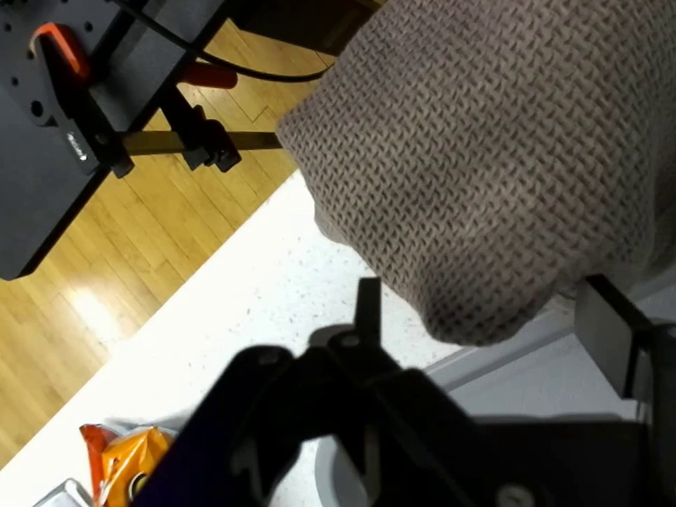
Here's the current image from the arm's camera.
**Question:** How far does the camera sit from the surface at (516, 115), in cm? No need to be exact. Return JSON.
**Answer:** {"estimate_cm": 15}

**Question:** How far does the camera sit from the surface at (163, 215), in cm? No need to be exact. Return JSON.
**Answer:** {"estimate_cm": 145}

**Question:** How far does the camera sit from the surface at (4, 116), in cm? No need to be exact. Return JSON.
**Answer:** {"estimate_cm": 42}

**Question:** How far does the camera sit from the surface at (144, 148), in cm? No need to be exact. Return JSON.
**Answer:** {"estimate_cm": 38}

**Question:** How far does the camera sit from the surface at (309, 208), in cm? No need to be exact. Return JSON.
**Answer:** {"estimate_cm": 29}

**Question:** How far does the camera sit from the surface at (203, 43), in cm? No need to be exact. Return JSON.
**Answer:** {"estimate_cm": 35}

